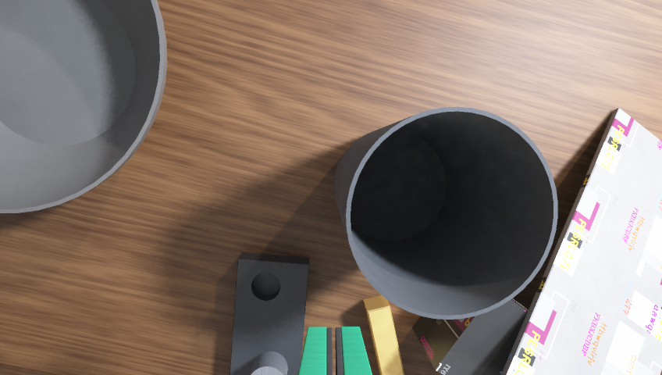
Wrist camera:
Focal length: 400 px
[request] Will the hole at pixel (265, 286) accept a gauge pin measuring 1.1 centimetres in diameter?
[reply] yes
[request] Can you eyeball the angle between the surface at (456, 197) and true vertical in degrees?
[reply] 1 degree
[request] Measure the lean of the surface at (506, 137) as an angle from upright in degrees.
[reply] 1 degree
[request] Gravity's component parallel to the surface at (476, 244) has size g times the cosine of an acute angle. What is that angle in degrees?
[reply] 1 degree
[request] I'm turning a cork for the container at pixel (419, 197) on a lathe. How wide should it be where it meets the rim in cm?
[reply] 6.8 centimetres
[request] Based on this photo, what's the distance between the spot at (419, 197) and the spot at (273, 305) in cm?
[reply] 10.5 centimetres
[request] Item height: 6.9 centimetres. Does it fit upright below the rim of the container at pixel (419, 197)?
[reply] yes
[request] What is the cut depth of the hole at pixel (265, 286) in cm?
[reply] 0.9 centimetres
